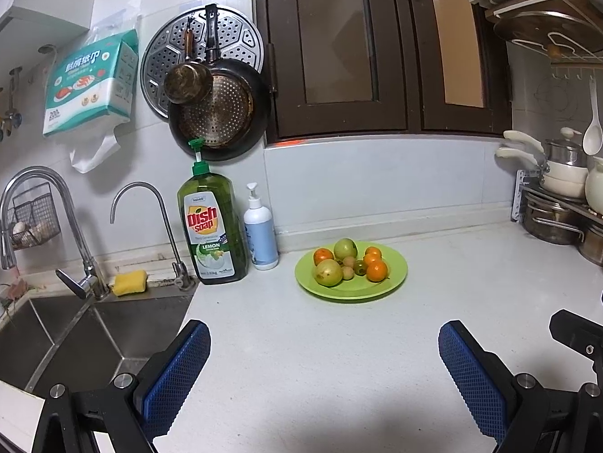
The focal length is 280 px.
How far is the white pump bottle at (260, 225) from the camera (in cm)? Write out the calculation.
True size ≈ 6.0 cm
Edges: (245, 228), (273, 223)
Size in the image = √((273 - 245)² + (228 - 223)²) = 28 px
Distance = focal length × true size / size in the image = 280 × 6.0 / 28 = 60.0 cm
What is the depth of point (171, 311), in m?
0.548
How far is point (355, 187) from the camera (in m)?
0.643
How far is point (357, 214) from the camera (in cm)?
67.2
